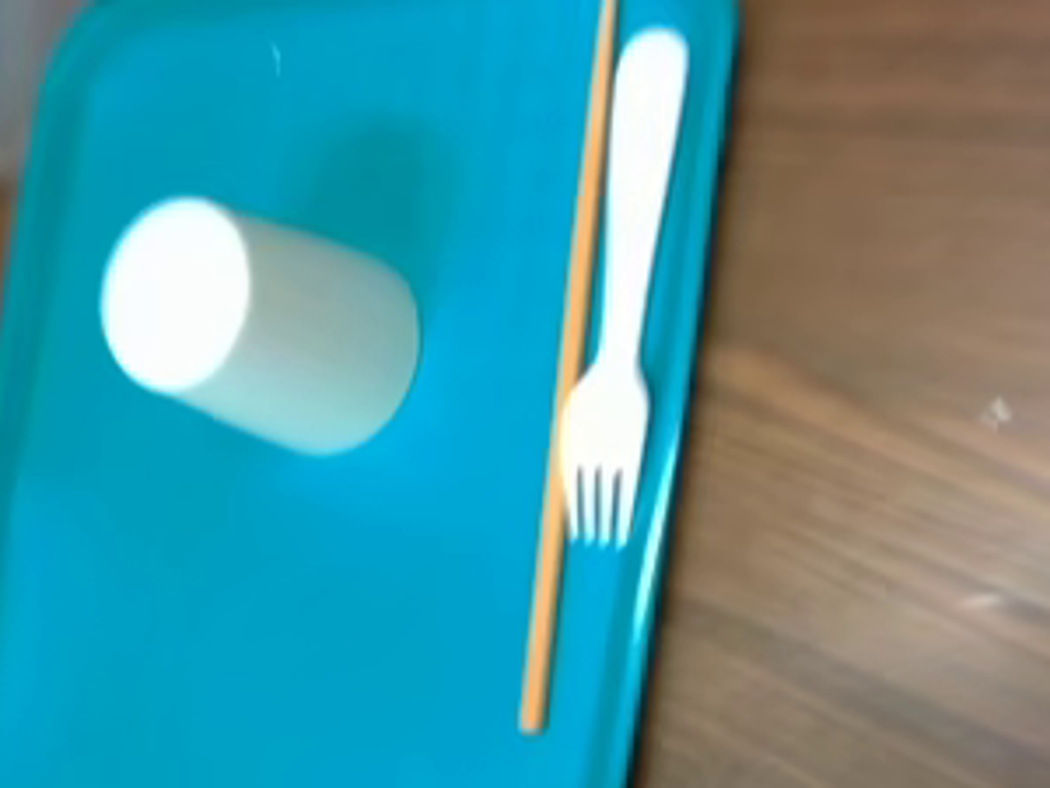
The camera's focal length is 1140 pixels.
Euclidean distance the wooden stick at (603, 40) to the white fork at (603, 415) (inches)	5
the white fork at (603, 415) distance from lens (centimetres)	35
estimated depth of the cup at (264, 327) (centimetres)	33
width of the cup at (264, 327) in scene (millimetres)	61
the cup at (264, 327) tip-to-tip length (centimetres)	10
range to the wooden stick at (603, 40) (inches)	14
